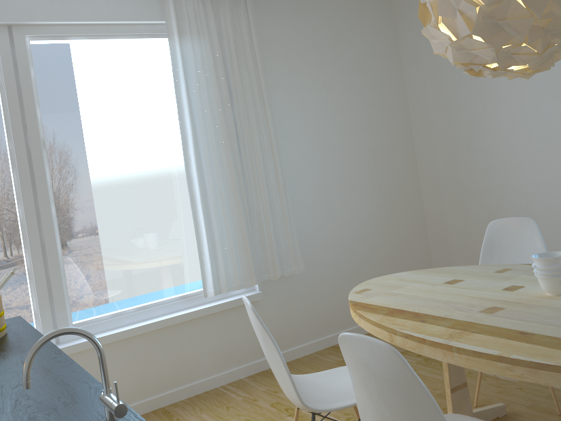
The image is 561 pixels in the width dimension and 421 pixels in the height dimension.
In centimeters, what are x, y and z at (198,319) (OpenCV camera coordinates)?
(-54, 72, 402)

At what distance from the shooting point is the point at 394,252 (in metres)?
4.96

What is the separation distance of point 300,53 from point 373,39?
0.76 m

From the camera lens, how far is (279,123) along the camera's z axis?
4.38 metres

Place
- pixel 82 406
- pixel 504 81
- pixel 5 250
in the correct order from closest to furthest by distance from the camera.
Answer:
1. pixel 82 406
2. pixel 5 250
3. pixel 504 81

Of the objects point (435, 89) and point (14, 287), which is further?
point (435, 89)

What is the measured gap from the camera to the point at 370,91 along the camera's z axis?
4854 mm

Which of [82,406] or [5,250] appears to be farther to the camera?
[5,250]

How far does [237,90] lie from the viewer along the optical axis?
4.13 meters

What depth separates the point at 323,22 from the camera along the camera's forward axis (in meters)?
4.61

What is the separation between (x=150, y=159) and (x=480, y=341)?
257cm

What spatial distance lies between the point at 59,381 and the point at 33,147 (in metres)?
2.35

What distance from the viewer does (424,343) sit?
216 centimetres

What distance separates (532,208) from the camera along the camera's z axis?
4271 mm

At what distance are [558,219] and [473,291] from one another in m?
1.81

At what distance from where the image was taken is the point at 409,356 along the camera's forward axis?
412cm

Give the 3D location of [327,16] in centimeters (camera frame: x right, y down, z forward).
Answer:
(38, -152, 464)

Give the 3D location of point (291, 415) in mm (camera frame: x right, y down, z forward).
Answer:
(60, 1146, 3471)

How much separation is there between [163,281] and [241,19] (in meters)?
1.90

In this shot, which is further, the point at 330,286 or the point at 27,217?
the point at 330,286

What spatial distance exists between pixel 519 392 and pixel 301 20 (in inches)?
115

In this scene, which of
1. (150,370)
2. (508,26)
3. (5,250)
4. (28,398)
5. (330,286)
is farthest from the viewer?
(330,286)

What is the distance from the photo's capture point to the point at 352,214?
15.5 feet
